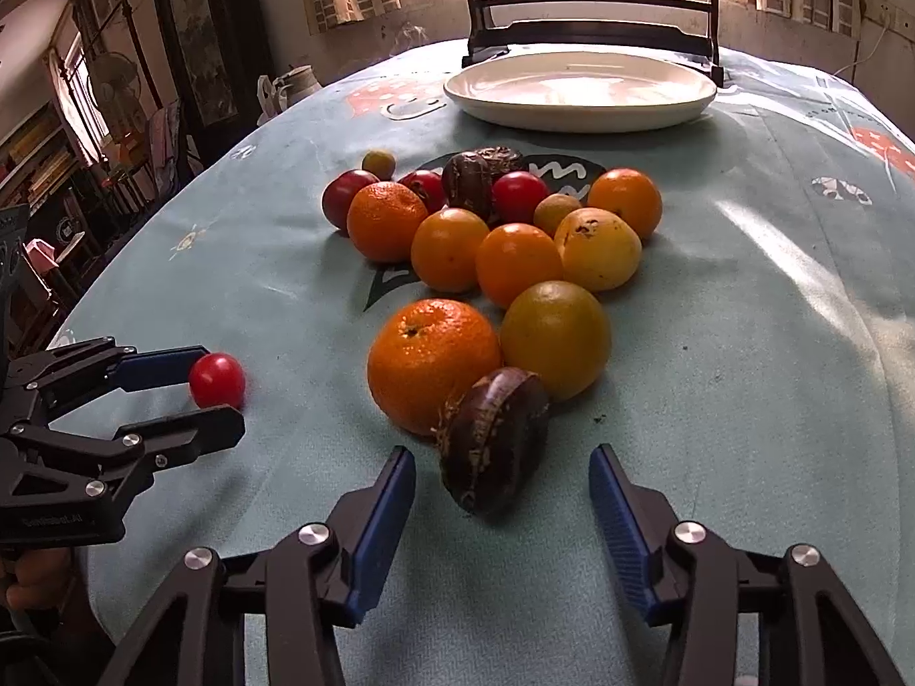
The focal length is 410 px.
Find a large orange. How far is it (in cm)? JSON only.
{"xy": [433, 364], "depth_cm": 11.9}
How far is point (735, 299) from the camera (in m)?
0.158
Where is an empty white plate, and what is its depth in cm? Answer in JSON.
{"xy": [580, 90], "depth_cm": 35.3}
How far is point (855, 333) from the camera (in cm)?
13.4
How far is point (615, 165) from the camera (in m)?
0.249
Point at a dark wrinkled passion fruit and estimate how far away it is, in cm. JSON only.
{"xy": [495, 443], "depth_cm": 9.7}
